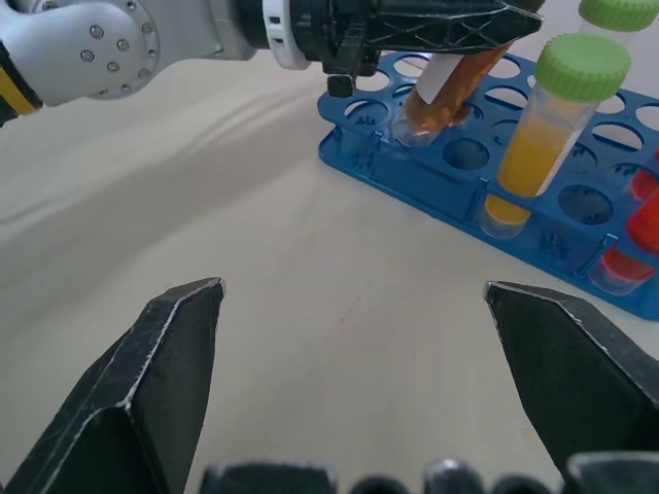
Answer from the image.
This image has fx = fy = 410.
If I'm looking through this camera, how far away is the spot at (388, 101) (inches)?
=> 10.5 inches
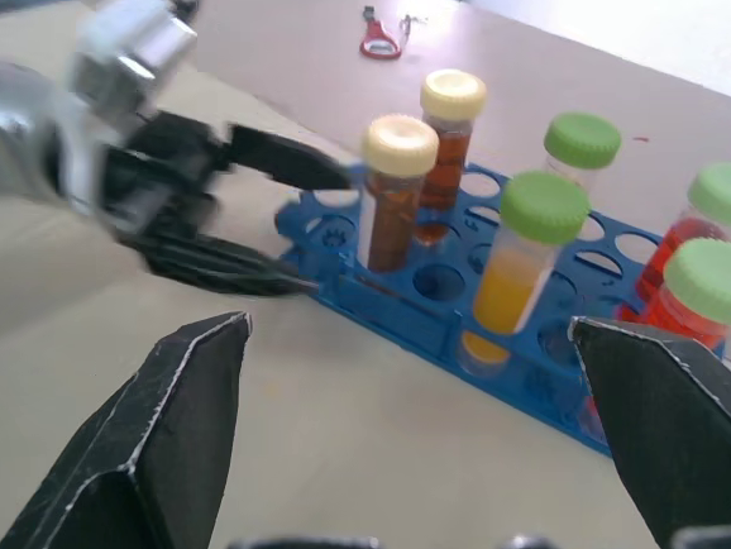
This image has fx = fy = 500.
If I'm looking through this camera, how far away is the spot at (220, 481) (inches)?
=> 3.1 inches
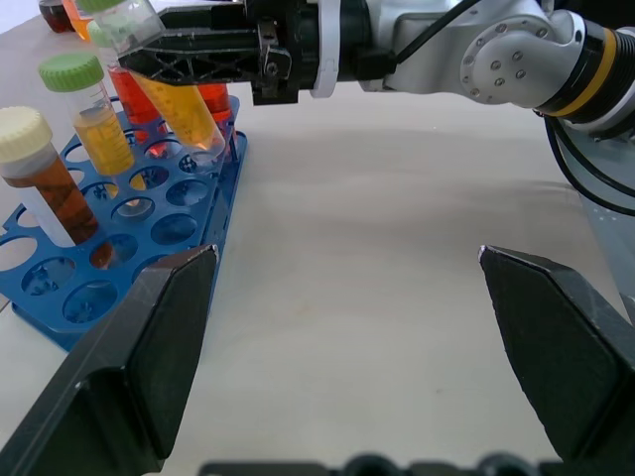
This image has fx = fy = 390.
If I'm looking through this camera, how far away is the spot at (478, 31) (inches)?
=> 8.3 inches
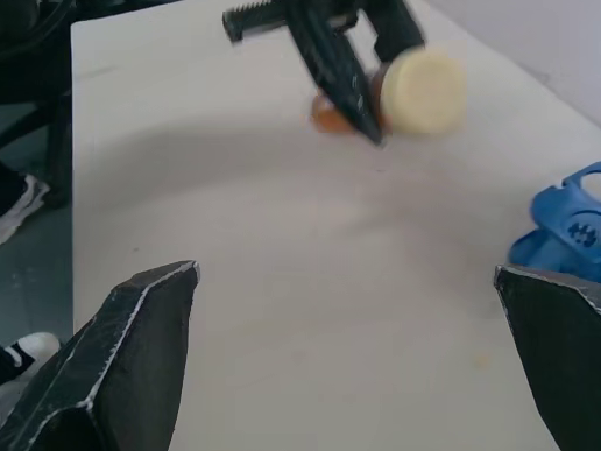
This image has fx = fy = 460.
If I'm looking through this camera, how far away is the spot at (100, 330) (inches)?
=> 2.7 inches
